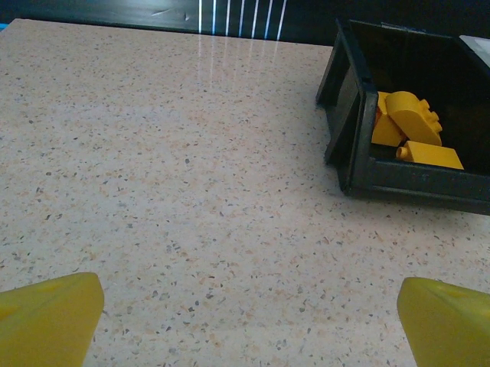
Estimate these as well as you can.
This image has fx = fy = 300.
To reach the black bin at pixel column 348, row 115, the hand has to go right.
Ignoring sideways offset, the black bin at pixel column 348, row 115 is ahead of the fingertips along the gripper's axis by 14.4 centimeters.
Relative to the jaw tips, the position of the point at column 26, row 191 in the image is higher.
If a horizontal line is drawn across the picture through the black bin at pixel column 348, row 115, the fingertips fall below it.
